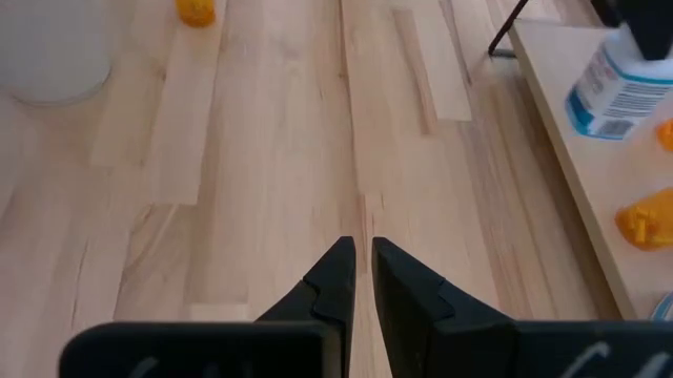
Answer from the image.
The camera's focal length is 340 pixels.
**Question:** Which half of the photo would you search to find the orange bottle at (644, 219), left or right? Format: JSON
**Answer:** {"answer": "right"}

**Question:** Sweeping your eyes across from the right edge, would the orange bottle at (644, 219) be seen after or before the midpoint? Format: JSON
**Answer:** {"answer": "before"}

